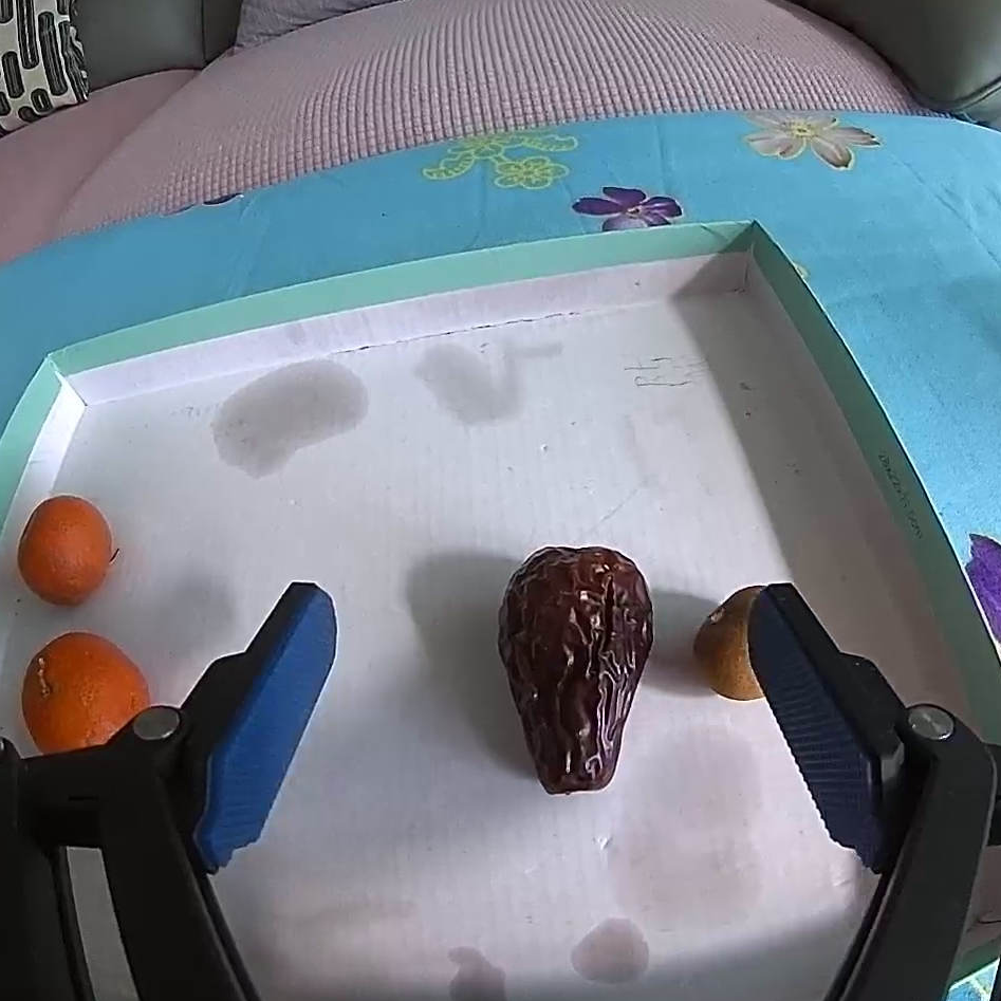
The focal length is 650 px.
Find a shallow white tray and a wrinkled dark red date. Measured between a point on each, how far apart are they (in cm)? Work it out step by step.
Shallow white tray: pixel (420, 904), depth ≈ 11.5 cm
Wrinkled dark red date: pixel (578, 608), depth ≈ 13.0 cm
Offset across the image ≈ 7.8 cm
Depth offset = 13.0 − 11.5 = 1.5 cm
Straight-line distance = √(offset across the image² + depth offset²) = √(7.8² + 1.5²) = 7.9 cm
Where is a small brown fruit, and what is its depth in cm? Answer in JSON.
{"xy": [719, 646], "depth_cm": 13.0}
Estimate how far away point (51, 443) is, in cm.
21.2
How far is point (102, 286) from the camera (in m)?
0.299
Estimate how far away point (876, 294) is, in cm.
22.7
